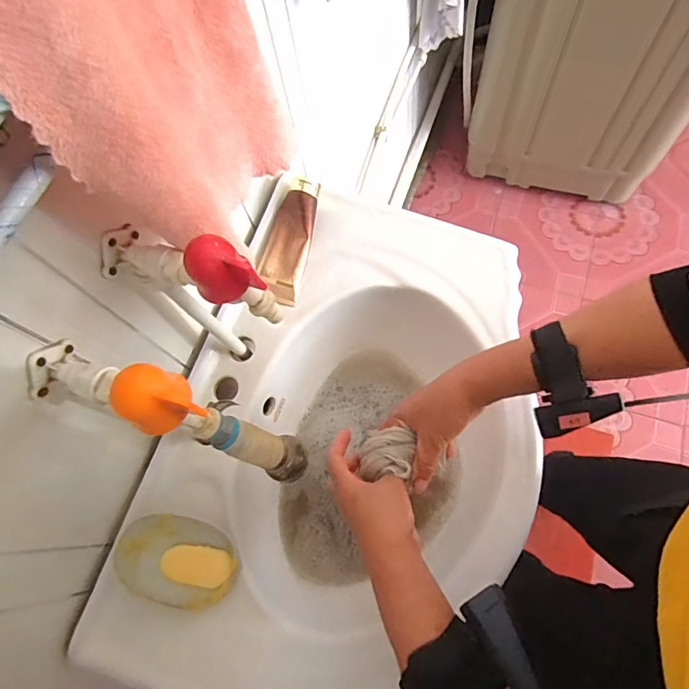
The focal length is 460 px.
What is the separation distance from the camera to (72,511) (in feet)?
1.39

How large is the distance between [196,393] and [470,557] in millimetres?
363

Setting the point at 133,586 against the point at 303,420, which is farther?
the point at 303,420

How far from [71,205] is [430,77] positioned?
123.0cm

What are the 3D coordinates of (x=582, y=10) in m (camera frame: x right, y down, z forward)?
(0.538, -0.754, 1.042)

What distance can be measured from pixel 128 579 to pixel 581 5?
1364mm

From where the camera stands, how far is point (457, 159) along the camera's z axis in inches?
62.96

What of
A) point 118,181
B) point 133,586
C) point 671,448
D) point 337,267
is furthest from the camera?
point 671,448

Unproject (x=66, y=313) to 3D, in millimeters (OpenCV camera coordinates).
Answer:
(-213, -24, 354)

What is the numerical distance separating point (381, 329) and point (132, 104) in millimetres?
421

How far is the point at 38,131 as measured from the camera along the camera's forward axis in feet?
0.73

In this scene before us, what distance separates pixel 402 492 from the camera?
41.8 centimetres

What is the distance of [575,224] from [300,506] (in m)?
1.34

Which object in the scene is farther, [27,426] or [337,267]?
[337,267]

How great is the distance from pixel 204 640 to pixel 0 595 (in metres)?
0.18

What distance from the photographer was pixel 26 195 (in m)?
0.25

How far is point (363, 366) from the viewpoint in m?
0.64

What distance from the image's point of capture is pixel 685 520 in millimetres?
312

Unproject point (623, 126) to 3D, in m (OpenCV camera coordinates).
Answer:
(0.753, -0.588, 1.247)

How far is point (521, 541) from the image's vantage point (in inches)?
19.90

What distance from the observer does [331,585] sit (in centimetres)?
53.3

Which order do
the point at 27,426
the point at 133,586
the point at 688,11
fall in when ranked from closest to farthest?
the point at 27,426, the point at 133,586, the point at 688,11

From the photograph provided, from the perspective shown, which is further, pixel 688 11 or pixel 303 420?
pixel 688 11
